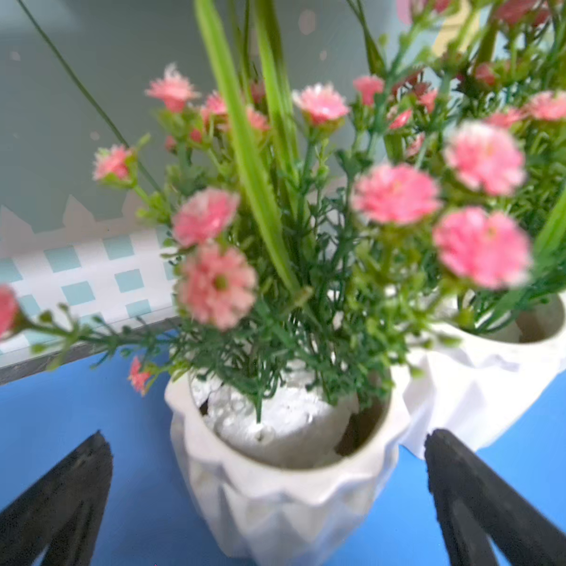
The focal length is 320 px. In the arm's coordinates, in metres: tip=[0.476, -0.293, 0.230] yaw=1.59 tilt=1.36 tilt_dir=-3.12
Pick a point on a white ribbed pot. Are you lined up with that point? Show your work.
White ribbed pot: pixel (279, 515)
Where the gripper would land if lowered straight down: (261, 531)
Offset right in the picture ≈ 0.004 m
Offset up in the picture ≈ -0.013 m, ignoring height (the point only appears above the landing spot because of the viewpoint)
Picture right, in the arm's axes = (cos(yaw), sin(yaw)) = (cos(1.59), sin(1.59)) = (-0.019, 1.000)
Picture up, in the arm's axes = (-sin(yaw), cos(yaw)) = (-1.000, -0.019)
Move = offset right × picture right + offset up × picture up = 0.004 × (-0.019, 1.000) + (-0.013) × (-1.000, -0.019) = (0.013, 0.004) m
Goal = tip + move = (0.476, -0.293) + (0.013, 0.004) = (0.489, -0.289) m
Length of the move = √(0.013² + 0.004²) = 0.014 m
Lined up (within 0.02 m)? 0.014 < 0.02, so yes
